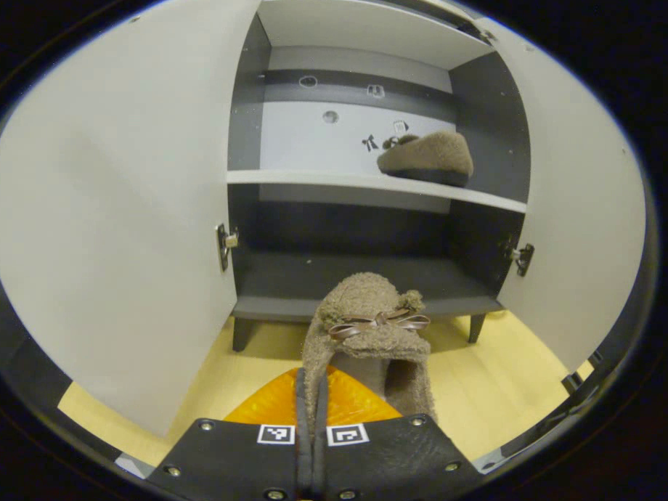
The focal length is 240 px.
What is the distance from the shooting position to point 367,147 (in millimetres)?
502

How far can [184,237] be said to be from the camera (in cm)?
16.7

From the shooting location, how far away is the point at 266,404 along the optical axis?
0.277 ft

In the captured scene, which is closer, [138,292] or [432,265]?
[138,292]

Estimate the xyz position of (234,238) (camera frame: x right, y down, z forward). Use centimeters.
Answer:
(-11.9, -1.7, 25.9)

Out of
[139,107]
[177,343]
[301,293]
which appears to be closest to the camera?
[139,107]

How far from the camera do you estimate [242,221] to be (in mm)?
335

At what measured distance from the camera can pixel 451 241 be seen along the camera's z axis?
1.791ft

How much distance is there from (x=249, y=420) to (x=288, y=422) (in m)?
0.018

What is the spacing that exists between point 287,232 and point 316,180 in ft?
1.036

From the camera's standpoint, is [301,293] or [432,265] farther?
[432,265]

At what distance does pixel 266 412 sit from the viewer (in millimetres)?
77

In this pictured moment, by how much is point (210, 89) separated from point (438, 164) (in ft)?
0.928

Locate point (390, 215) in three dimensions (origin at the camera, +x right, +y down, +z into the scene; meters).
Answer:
(0.139, -0.096, 0.543)

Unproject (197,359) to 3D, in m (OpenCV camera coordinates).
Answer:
(-0.133, 0.125, 0.179)

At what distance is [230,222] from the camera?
275mm

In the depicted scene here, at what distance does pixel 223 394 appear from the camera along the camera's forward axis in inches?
9.90

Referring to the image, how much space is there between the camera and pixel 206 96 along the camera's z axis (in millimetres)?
154

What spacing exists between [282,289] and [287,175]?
0.215m

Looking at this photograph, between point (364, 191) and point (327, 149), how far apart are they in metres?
0.144

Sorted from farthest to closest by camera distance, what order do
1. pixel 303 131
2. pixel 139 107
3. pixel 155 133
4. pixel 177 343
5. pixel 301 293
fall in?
pixel 303 131, pixel 301 293, pixel 177 343, pixel 155 133, pixel 139 107

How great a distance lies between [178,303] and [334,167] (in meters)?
0.469

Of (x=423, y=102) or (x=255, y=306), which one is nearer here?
(x=255, y=306)
